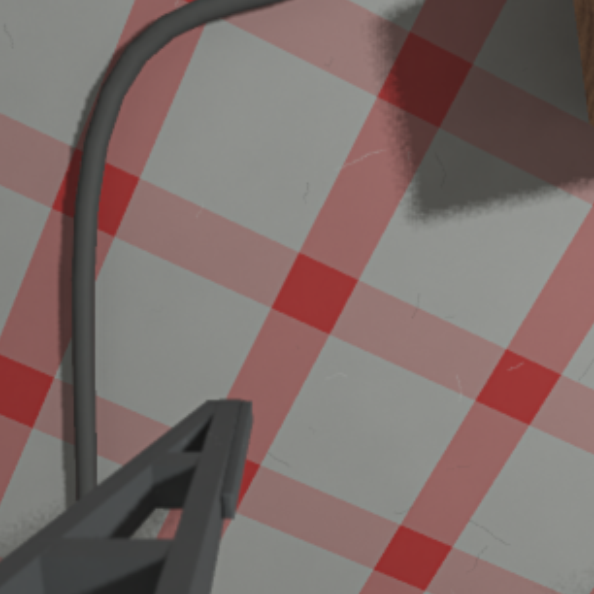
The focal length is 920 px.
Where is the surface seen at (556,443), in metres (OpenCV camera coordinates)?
(0.070, 0.040, 0.247)

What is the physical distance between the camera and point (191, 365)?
243 mm

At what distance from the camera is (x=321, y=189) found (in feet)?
0.738

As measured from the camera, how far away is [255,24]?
0.695 feet

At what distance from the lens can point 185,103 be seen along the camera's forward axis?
219 mm

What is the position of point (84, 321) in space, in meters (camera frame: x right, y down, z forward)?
(-0.053, 0.006, 0.234)

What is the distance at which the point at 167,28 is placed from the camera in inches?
8.18

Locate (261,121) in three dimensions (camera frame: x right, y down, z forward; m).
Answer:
(-0.009, -0.042, 0.220)

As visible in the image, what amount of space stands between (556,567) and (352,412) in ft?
0.251

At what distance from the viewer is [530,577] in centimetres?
26.2

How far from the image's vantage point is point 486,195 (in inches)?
8.80

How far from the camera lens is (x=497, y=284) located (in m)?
0.231

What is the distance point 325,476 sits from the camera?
253 millimetres
